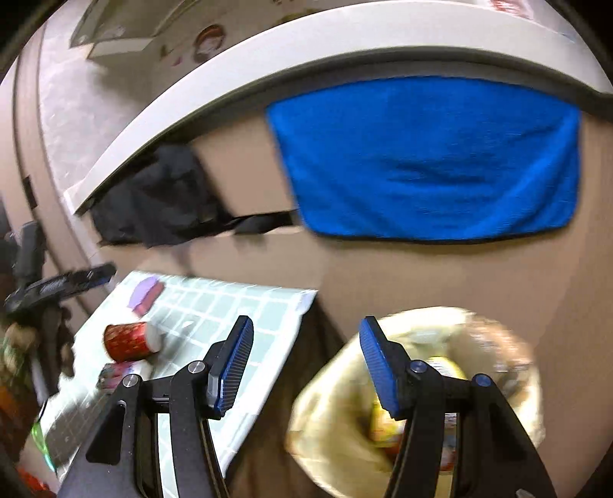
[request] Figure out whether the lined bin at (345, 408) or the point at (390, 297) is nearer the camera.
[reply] The lined bin at (345, 408) is closest.
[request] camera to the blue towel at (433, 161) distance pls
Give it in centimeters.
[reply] That's 18.3 centimetres.
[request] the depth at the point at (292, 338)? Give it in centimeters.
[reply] 27.8 centimetres from the camera.
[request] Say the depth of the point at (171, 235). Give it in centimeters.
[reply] 39.0 centimetres from the camera.
